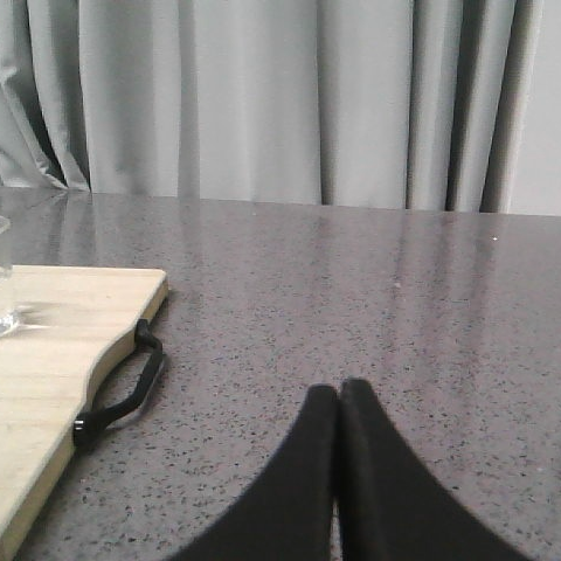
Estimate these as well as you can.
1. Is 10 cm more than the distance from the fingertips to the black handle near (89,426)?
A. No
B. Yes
A.
